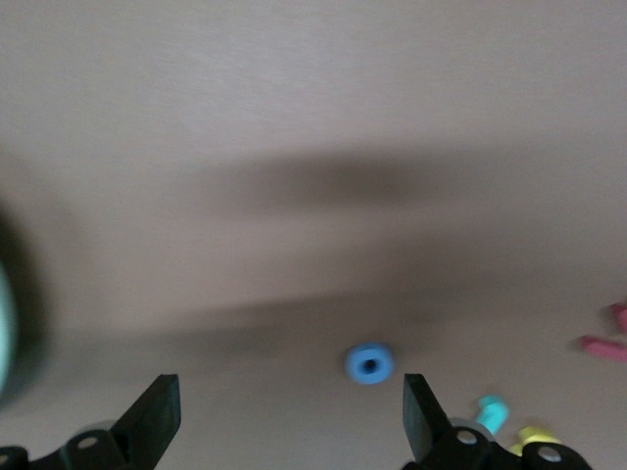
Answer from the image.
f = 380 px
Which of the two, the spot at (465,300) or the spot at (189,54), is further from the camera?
The spot at (465,300).
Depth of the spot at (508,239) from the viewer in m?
0.214 m.
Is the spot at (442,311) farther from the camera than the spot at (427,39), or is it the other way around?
The spot at (442,311).
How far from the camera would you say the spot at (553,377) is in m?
0.241 m.
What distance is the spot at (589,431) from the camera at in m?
0.253 m.
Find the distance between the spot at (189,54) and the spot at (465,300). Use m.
0.201 m.
